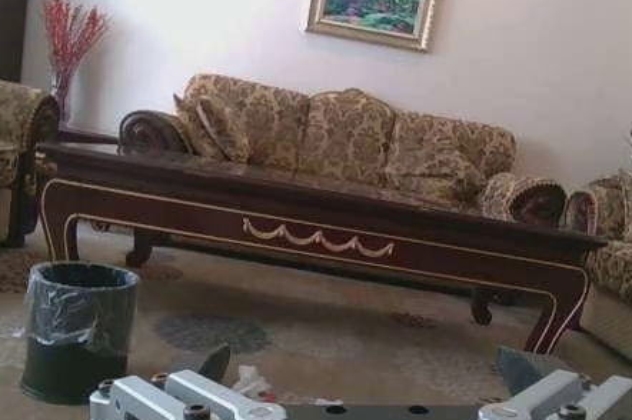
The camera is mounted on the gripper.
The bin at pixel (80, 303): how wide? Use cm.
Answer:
21.4 cm
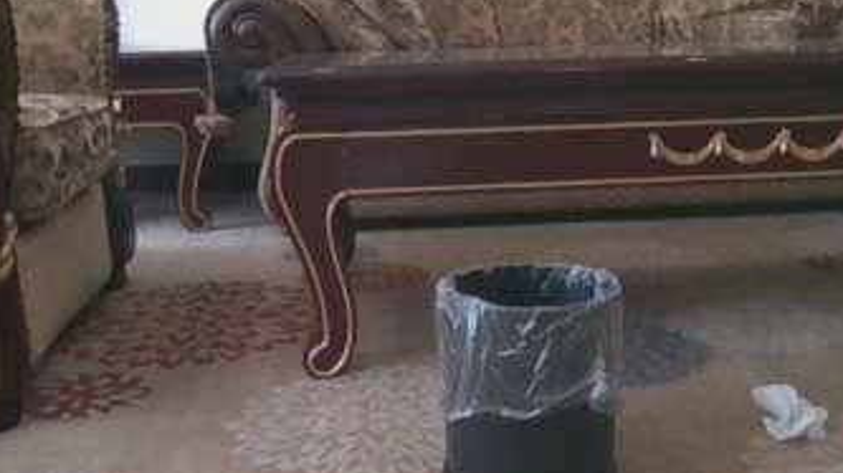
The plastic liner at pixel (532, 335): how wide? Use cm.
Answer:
21.6 cm
